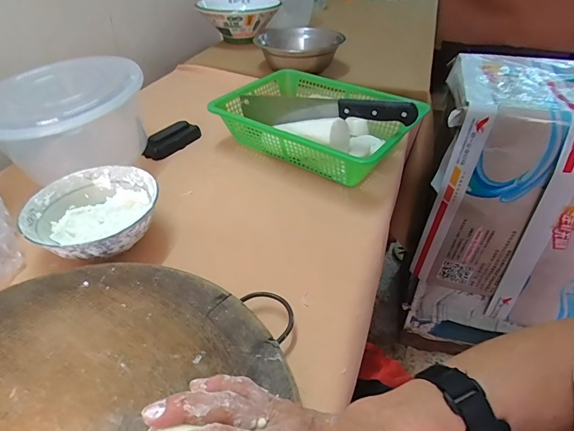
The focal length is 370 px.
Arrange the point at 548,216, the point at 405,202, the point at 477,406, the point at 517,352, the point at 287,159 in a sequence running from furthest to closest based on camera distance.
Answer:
the point at 405,202, the point at 548,216, the point at 287,159, the point at 517,352, the point at 477,406

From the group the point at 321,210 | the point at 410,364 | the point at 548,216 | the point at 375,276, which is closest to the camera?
the point at 375,276

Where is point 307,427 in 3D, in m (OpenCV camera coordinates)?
(0.012, 0.128, 0.225)

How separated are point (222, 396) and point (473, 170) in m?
0.67

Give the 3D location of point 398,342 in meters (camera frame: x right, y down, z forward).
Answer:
(0.344, 0.392, 1.151)

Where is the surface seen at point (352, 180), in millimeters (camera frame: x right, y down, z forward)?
(94, -51, 536)

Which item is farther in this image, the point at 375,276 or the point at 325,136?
the point at 325,136

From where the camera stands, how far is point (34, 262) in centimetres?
43.5

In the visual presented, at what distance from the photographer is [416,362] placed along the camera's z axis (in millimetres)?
1089

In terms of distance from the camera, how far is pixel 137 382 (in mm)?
293

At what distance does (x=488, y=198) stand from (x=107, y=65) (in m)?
0.72

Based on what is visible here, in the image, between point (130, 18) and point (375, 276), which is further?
point (130, 18)

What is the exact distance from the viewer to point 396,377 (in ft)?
3.33

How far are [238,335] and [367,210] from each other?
273 mm

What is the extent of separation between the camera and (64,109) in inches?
21.26

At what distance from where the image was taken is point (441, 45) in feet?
8.28

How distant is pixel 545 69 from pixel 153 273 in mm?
864

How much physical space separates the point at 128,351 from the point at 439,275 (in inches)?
31.03

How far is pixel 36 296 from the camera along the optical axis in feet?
1.16

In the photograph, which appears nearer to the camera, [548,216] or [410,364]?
[548,216]

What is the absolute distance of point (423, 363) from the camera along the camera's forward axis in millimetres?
1091

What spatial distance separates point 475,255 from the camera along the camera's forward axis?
2.761 feet

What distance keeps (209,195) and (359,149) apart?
0.798 ft
